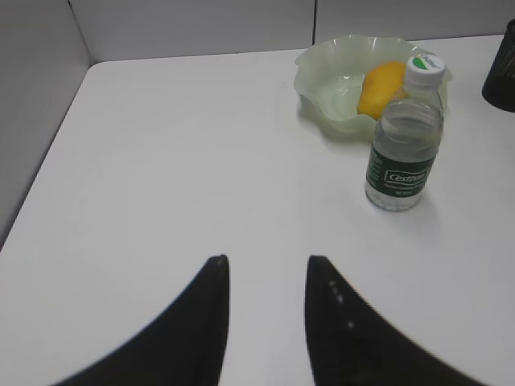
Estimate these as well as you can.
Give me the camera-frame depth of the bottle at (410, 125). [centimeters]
36.2cm
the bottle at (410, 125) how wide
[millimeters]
59mm
